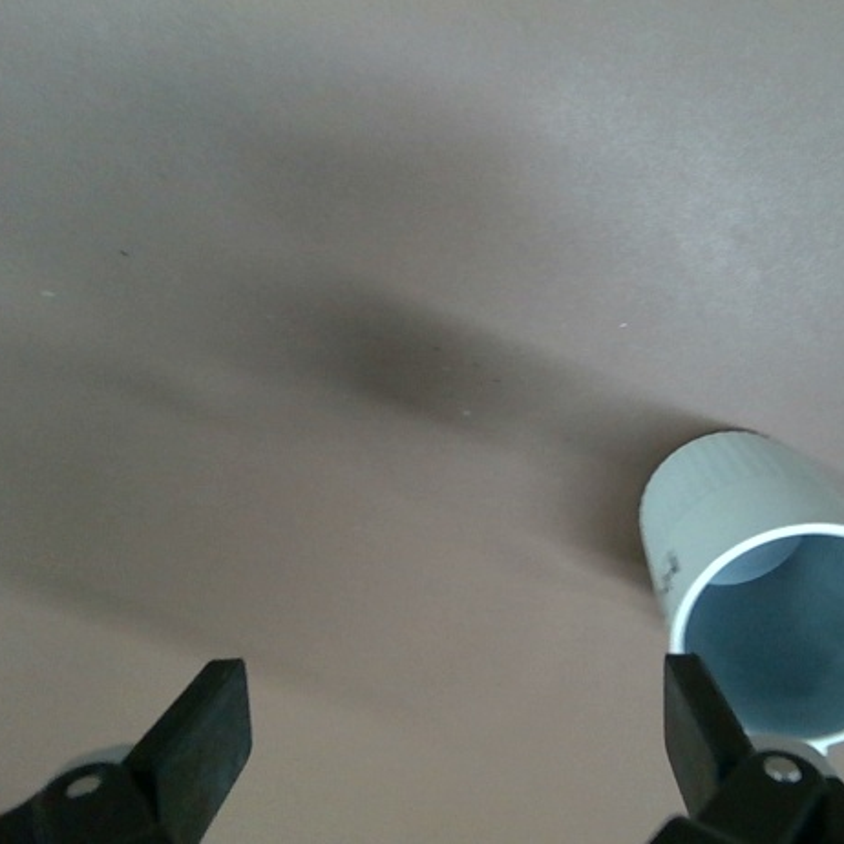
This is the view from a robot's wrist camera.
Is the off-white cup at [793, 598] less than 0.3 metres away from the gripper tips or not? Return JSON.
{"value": true}

